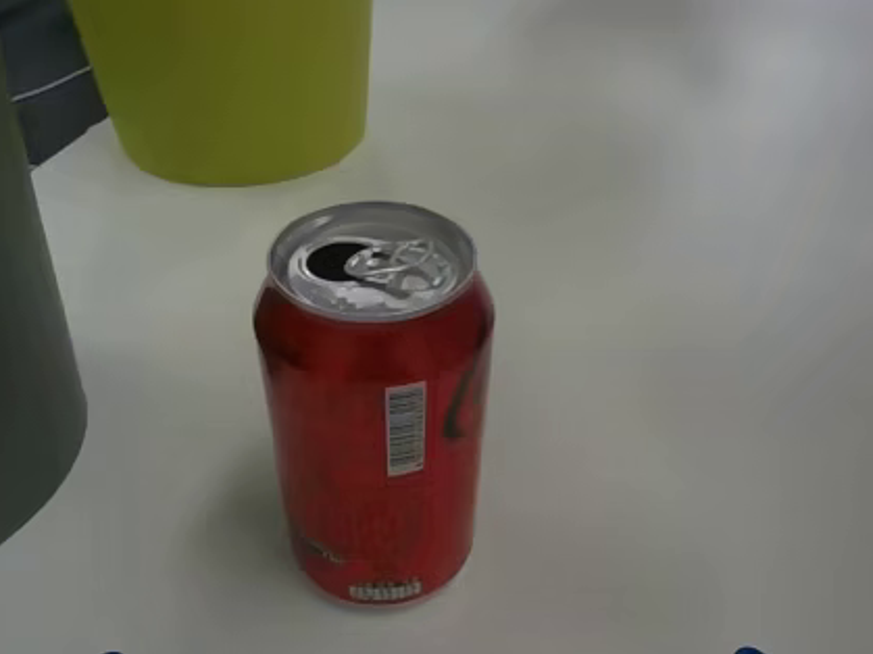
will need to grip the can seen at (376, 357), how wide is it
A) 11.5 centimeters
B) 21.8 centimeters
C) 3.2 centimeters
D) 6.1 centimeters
D) 6.1 centimeters
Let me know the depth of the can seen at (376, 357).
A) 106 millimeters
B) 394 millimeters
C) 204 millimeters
C) 204 millimeters
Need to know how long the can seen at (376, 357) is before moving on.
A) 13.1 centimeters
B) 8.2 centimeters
A) 13.1 centimeters
